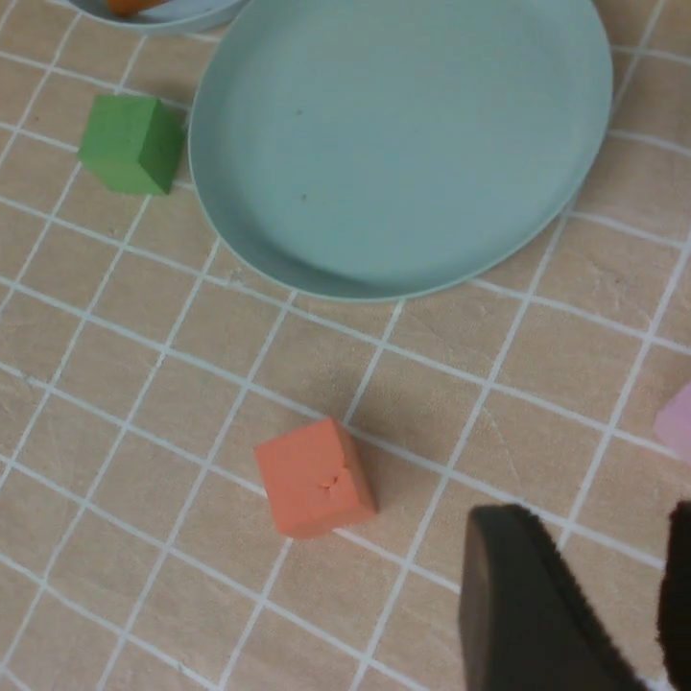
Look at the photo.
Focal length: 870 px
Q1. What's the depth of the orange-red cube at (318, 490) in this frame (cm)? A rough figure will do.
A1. 33 centimeters

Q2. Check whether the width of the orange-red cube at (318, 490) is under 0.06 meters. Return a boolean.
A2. true

